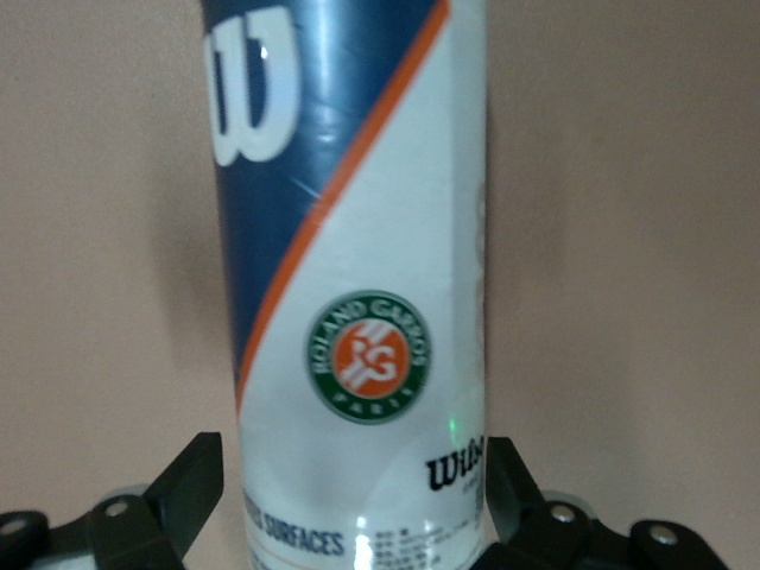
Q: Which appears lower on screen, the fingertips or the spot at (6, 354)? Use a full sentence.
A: The fingertips are lower in the image.
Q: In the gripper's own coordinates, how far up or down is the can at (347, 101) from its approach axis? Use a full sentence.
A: From the hand camera's perspective, the can is offset from the gripper centerline by 4.2 in up.
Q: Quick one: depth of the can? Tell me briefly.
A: The camera is separated from the can by 3.6 in.
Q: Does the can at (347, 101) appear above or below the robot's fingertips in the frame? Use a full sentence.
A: The can at (347, 101) appears above the robot's fingertips in the frame.
